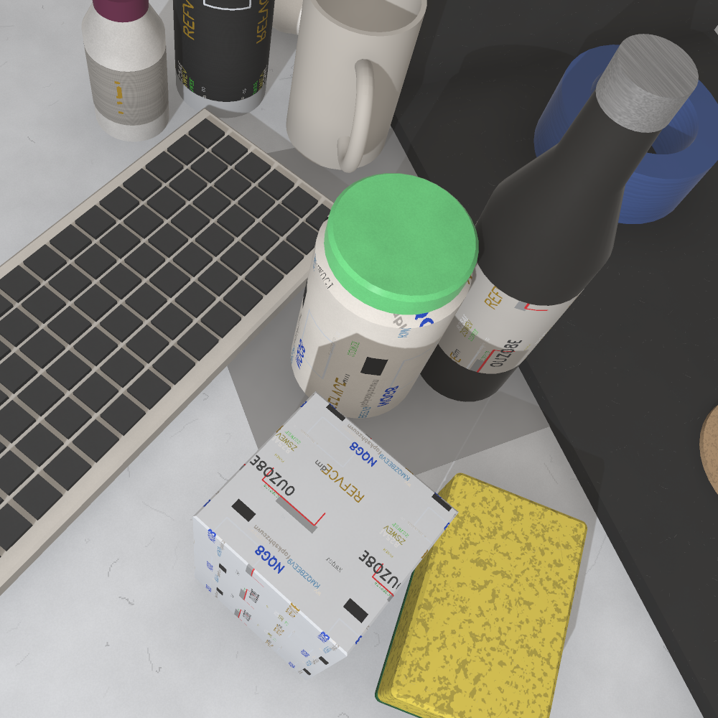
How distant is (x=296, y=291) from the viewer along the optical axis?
465mm

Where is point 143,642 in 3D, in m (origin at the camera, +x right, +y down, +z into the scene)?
(-0.103, 0.136, 0.374)

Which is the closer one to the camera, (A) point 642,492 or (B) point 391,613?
(B) point 391,613

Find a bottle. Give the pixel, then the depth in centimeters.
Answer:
(558, 220), 32.1 centimeters

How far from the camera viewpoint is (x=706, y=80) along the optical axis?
0.61 m

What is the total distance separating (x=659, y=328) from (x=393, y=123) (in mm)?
225

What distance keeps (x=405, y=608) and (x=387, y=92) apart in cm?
29.6

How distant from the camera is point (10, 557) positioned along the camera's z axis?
366mm

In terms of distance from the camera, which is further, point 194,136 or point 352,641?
point 194,136

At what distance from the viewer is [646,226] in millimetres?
532

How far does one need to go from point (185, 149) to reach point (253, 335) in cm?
13.1

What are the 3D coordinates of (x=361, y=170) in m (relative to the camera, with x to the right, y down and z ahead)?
(0.002, -0.127, 0.524)

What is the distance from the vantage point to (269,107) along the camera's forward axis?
534 millimetres

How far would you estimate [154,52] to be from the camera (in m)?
0.45

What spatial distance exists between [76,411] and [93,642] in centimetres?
11.3

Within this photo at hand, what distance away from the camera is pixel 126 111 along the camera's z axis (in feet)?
1.56

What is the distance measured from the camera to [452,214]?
351mm

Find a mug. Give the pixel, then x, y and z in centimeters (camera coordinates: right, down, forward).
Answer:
(339, 72), at (-1.1, -16.4, 44.8)

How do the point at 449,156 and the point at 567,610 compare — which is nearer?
the point at 567,610
